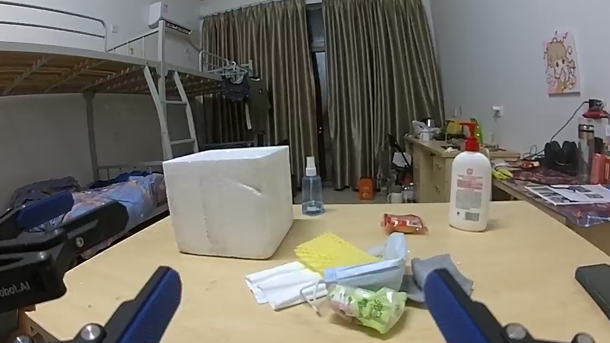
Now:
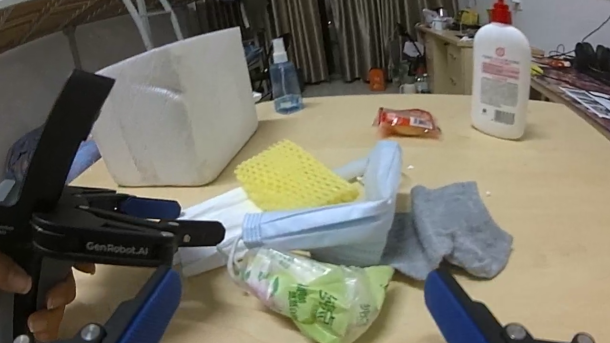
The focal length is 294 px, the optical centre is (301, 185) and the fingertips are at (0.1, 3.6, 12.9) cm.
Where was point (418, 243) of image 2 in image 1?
[417, 286]
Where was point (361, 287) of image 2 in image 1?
[394, 296]
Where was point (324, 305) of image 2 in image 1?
[376, 306]
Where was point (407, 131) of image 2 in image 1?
[404, 230]
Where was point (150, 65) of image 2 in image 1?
[243, 168]
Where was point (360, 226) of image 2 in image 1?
[390, 271]
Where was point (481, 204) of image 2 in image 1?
[454, 264]
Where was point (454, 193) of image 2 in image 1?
[438, 260]
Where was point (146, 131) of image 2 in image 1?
[229, 214]
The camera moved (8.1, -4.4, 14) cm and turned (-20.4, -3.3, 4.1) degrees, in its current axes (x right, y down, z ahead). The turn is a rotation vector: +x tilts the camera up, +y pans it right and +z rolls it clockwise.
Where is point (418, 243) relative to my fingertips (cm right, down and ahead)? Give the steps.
In image 1: (417, 286)
Lens distortion: too large to triangulate
Depth by eye ~ 18.9 cm
Right of the camera ~ 8.1 cm
Down from the camera ~ 4.0 cm
From the fingertips = (right, down, depth) - fingertips = (8.1, 4.0, 18.9) - (0.1, 3.6, 12.9) = (8.0, 0.4, 6.0) cm
Would closing now pinch that exact spot? no
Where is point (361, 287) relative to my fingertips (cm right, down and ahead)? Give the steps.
In image 1: (394, 296)
Lens distortion: too large to triangulate
Depth by eye ~ 13.3 cm
Right of the camera ~ 2.9 cm
Down from the camera ~ 4.9 cm
From the fingertips = (right, down, depth) - fingertips = (2.9, 4.9, 13.3) - (0.1, 3.6, 12.9) = (2.8, 1.3, 0.4) cm
Would closing now pinch that exact spot? maybe
